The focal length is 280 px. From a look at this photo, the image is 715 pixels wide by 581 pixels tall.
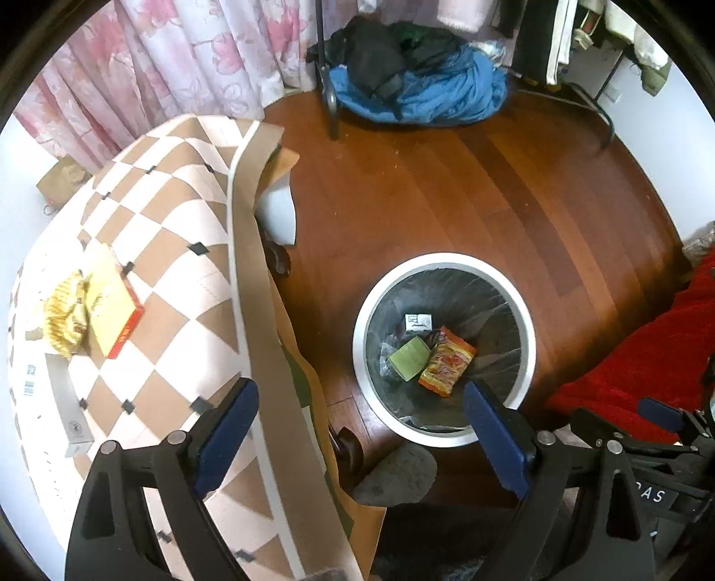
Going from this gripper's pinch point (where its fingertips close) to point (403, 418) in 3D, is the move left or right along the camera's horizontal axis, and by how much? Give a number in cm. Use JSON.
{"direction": "right", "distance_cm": 5.5}

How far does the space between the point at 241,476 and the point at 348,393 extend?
17.23 inches

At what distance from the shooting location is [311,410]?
0.913 feet

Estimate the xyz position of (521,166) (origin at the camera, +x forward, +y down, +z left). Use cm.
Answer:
(71.9, -45.5, -54.0)

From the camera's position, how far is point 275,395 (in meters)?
0.185

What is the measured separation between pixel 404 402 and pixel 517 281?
448 millimetres

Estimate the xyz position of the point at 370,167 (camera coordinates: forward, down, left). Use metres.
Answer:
(0.711, -0.383, -0.029)

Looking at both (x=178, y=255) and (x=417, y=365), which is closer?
(x=178, y=255)

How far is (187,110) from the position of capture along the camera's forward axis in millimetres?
650

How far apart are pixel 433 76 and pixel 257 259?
29.23 inches

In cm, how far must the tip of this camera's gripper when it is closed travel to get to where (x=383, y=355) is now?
38.0

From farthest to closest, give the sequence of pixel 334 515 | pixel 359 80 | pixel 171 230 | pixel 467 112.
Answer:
pixel 467 112 > pixel 359 80 > pixel 171 230 > pixel 334 515

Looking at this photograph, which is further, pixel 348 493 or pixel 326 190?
pixel 326 190

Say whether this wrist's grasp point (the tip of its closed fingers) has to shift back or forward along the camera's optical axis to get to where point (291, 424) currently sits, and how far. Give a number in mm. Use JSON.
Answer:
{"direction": "forward", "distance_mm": 51}

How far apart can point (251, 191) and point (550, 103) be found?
4.922ft

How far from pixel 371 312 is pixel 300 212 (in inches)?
17.82

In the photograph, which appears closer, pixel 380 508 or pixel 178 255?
pixel 178 255

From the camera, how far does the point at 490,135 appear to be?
0.755 m

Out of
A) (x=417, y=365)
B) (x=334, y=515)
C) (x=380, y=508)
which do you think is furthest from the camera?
(x=417, y=365)

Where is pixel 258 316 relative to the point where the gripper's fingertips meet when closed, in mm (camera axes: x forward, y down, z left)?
(83, -23, 83)

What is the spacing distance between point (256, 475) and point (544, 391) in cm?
67.7

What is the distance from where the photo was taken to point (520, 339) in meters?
0.332

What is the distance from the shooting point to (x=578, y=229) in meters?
0.660

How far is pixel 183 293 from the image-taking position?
0.169 metres

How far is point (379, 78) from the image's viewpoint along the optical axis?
1.780 feet

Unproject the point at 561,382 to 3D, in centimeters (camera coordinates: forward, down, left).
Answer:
(55.1, 20.6, -52.3)

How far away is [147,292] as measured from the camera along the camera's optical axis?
0.557 feet
